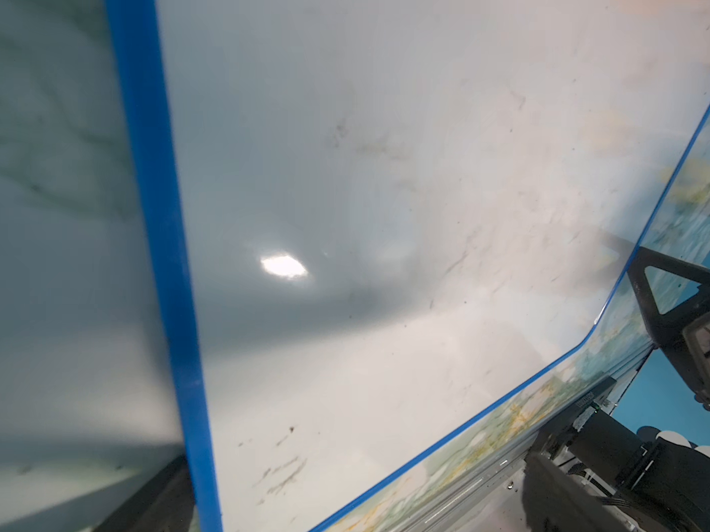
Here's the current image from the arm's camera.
<question>Identify whether the blue-framed whiteboard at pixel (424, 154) is left or right of the gripper in the image.</question>
<answer>right</answer>
<question>how far to the blue strip from gripper tips in each direction
Answer in millimeters. Number only. Positive means left and up and forward.</question>
<answer>[33, 80, -2]</answer>
<question>How far ahead, along the approach direction, is the blue-framed whiteboard from the gripper fingers? Answer in millimeters. Number only.</question>
<answer>33</answer>
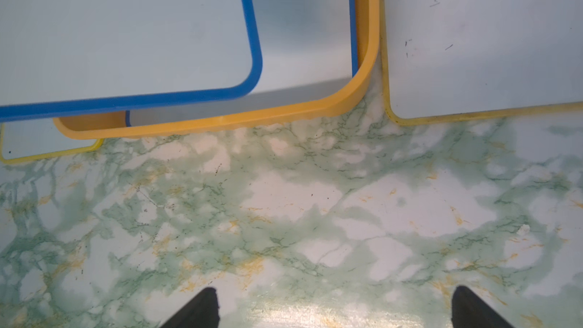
<question>Identify whether the whiteboard at pixel (511, 28) is left or right of the gripper in the image.</question>
<answer>right</answer>
<question>How far ahead, along the approach direction, is the whiteboard at pixel (511, 28) from the gripper fingers? Answer in millimeters. Number only.</question>
<answer>191</answer>
